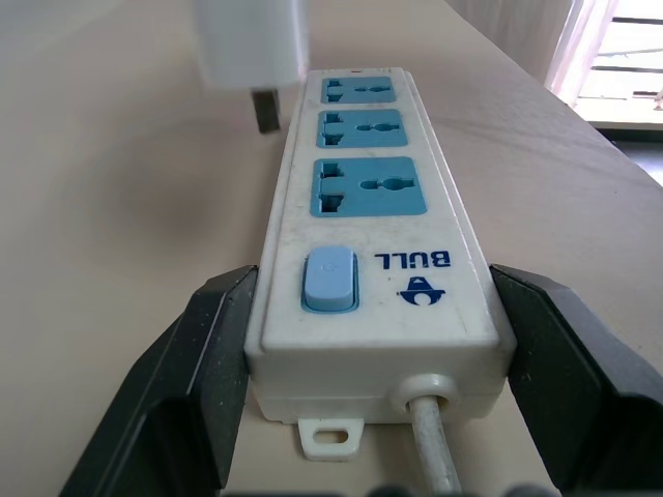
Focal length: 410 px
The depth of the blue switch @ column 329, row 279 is 3.6 inches.
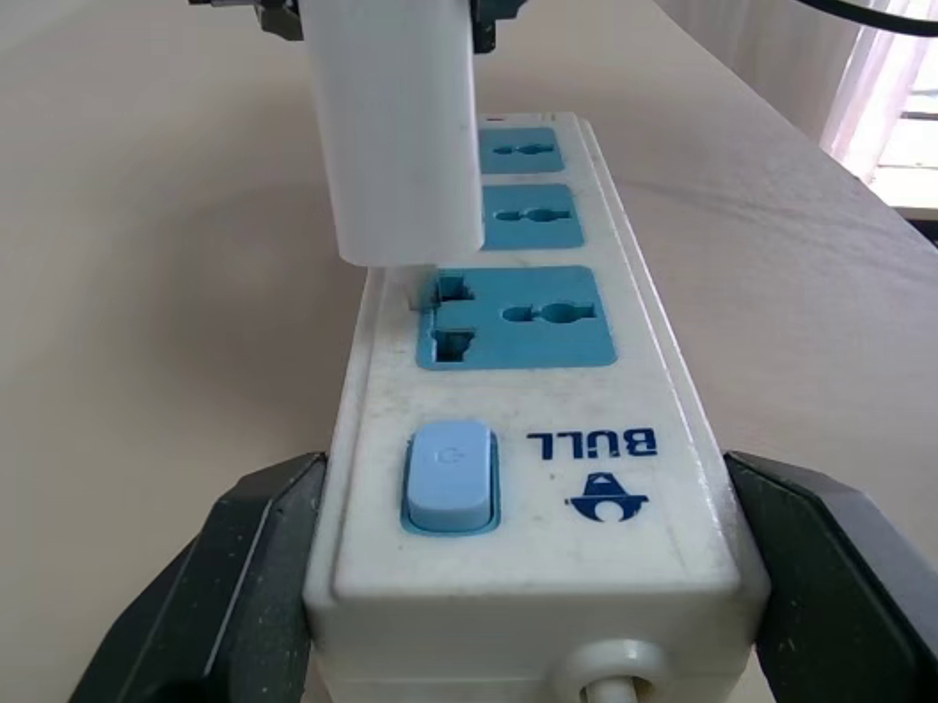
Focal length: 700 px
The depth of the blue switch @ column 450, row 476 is 3.6 inches.
